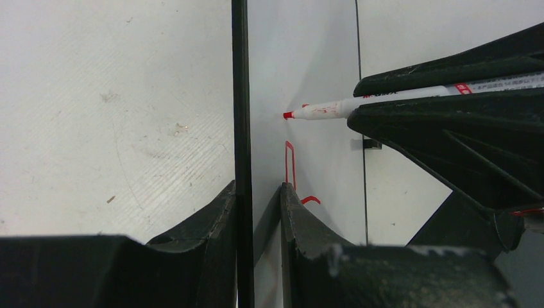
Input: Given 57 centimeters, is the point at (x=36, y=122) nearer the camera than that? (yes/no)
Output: yes
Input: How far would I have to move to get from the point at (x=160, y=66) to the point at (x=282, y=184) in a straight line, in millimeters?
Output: approximately 293 millimeters
